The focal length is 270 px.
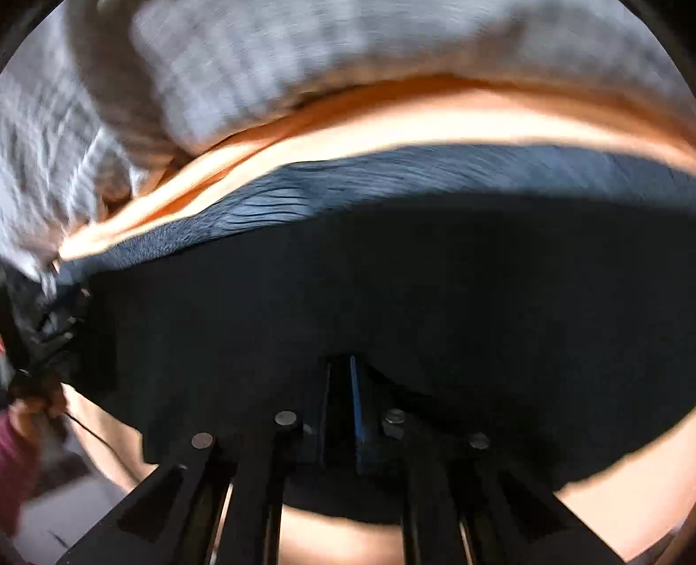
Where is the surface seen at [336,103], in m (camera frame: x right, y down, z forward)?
(-0.007, -0.115, 0.148)

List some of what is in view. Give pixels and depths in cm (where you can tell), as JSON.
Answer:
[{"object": "maroon sleeve", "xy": [18, 433]}, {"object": "pants", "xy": [390, 296], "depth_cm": 13.6}, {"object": "waistband", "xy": [390, 179]}]

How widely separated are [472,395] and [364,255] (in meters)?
0.091

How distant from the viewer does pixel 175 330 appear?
182mm

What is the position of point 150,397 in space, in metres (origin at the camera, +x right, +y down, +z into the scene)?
(-0.175, 0.100, 0.179)

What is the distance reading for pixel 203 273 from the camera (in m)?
0.187

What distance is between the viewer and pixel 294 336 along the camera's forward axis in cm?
14.8

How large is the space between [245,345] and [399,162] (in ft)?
0.477

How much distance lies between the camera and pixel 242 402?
0.151 meters

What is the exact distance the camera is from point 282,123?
16.1 centimetres

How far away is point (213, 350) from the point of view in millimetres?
167

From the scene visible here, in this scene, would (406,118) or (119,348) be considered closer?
(406,118)

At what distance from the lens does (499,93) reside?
0.118 m

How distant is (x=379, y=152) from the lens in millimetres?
151

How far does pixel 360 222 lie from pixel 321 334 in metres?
0.065

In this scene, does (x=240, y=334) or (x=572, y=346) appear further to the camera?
(x=240, y=334)

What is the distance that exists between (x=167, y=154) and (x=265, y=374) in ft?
0.619
